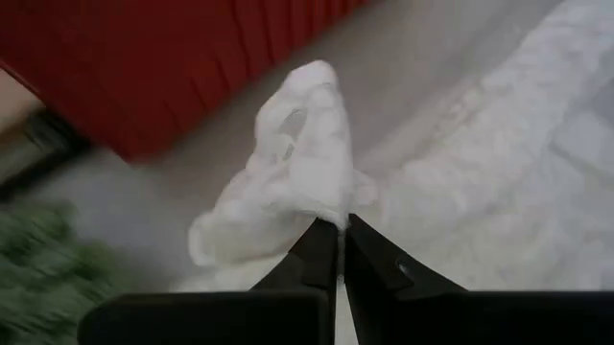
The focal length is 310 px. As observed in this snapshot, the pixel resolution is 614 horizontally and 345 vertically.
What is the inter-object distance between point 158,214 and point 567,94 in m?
0.468

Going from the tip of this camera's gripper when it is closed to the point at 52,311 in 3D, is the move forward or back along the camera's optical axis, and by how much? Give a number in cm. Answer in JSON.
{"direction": "forward", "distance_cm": 7.8}

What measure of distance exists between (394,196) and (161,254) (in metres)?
0.235

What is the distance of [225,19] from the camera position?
26.3 cm

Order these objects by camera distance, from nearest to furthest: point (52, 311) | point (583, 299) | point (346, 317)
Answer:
point (583, 299) → point (52, 311) → point (346, 317)

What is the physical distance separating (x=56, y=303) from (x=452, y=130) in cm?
37.6

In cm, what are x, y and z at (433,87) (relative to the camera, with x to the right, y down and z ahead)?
(15.3, -10.9, 38.4)

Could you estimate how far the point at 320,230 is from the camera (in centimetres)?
9.0

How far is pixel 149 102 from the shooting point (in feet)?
0.883

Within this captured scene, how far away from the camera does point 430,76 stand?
0.392 metres

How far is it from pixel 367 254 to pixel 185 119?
0.292 m

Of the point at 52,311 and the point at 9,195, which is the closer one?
the point at 52,311

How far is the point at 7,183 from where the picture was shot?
0.318 meters

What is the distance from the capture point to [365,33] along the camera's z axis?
16.80 inches

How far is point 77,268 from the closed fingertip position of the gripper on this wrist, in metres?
0.191

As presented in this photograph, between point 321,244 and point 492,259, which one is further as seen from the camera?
point 492,259

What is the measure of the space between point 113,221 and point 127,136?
9.7 centimetres

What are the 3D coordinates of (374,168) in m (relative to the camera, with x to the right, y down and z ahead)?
(0.070, -0.008, 0.337)

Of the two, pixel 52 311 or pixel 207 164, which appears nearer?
pixel 52 311

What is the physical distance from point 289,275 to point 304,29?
1.134 feet

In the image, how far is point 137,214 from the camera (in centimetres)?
31.8

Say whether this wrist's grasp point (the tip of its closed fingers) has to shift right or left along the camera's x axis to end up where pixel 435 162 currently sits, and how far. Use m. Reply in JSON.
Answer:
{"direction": "right", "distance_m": 0.121}

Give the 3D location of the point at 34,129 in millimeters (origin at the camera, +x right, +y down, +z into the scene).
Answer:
(-303, -50, 338)

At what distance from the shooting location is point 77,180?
0.335 m

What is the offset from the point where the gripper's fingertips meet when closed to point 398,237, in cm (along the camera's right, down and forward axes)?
(7.6, 4.1, 19.0)

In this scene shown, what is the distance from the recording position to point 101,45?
202mm

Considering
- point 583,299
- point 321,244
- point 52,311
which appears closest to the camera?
point 583,299
